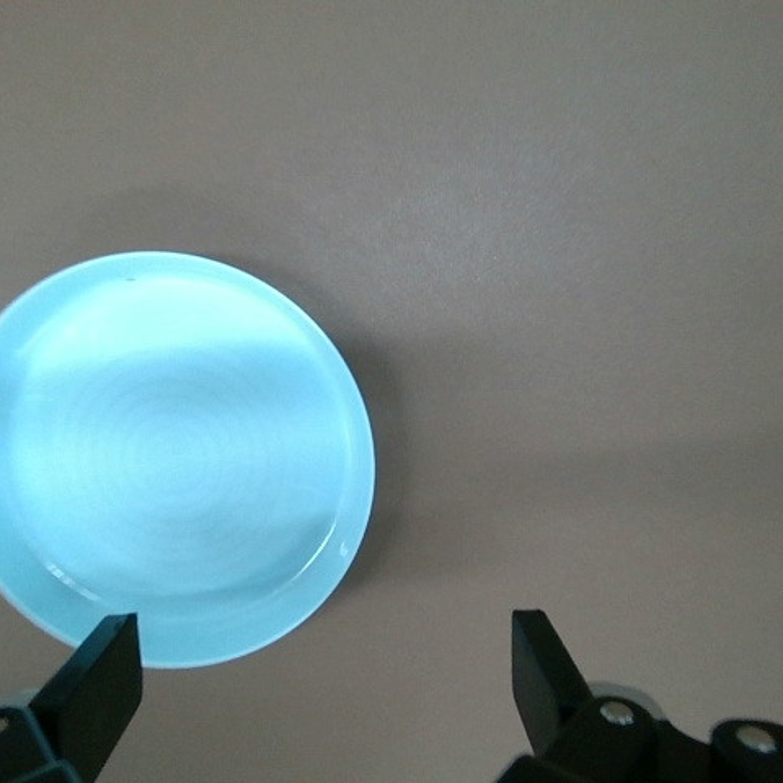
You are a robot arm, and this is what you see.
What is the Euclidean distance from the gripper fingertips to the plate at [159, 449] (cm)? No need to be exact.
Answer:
15cm.
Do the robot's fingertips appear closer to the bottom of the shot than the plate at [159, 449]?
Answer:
Yes.
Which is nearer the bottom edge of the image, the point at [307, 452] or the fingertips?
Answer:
The fingertips.
